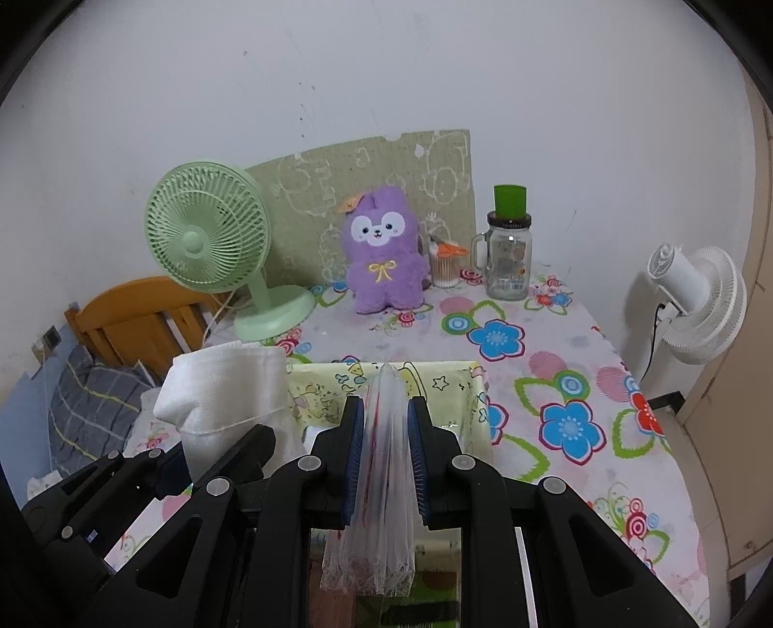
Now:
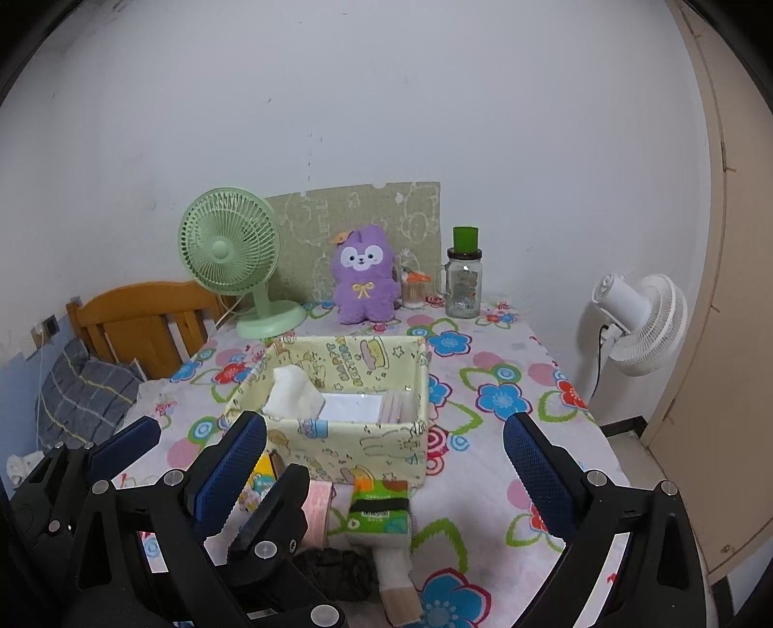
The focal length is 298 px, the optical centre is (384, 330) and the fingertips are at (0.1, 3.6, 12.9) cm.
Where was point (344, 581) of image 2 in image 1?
out of view
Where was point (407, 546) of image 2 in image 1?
out of view
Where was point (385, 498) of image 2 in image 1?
[426, 602]
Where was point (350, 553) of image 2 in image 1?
out of view
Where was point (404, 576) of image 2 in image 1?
out of view
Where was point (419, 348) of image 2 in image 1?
[471, 379]
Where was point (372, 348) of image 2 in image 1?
[402, 377]
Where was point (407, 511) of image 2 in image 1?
[455, 621]
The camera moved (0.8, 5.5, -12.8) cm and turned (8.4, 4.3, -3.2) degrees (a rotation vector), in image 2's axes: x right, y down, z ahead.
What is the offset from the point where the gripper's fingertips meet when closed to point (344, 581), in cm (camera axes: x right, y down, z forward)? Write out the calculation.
Match in image 1: out of view, so can't triangulate
Depth by eye ≈ 16.9 cm
Right of the camera ≈ -3.1 cm
Down from the camera ≈ 19.6 cm
Offset = (right, down, depth) - fingertips = (-3.1, 19.6, 16.9) - (0.1, 3.6, 12.9) = (-3.2, 16.0, 4.0) cm
Between the fingers? no
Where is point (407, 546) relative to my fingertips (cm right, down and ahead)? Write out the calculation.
Match in image 1: out of view, so can't triangulate
Depth by eye ≈ 19.7 cm
Right of the camera ≈ 2.0 cm
Down from the camera ≈ 17.7 cm
Offset = (right, down, depth) - fingertips = (2.0, 17.7, 19.7) - (0.1, 3.6, 12.9) = (1.9, 14.1, 6.8) cm
Between the fingers? no
